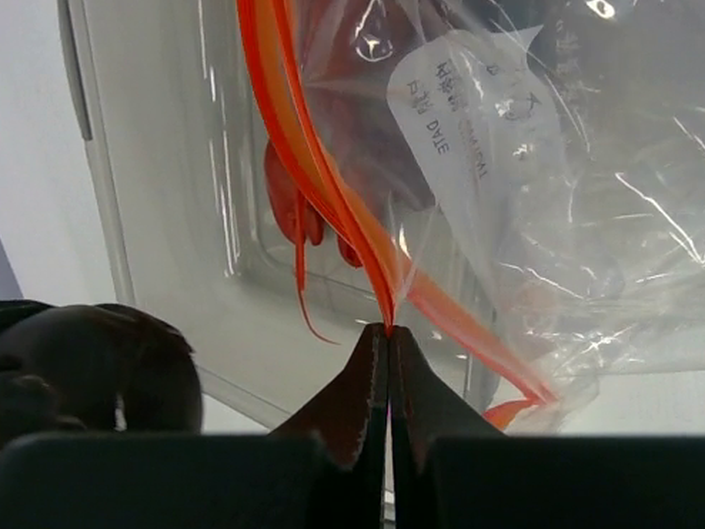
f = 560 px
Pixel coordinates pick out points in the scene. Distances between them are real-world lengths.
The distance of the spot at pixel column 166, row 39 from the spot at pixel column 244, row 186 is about 11.7 cm.
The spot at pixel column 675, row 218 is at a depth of 27.2 cm.
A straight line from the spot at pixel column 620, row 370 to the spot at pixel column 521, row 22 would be 19.7 cm long.
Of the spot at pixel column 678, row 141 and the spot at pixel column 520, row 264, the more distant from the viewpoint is the spot at pixel column 520, row 264.
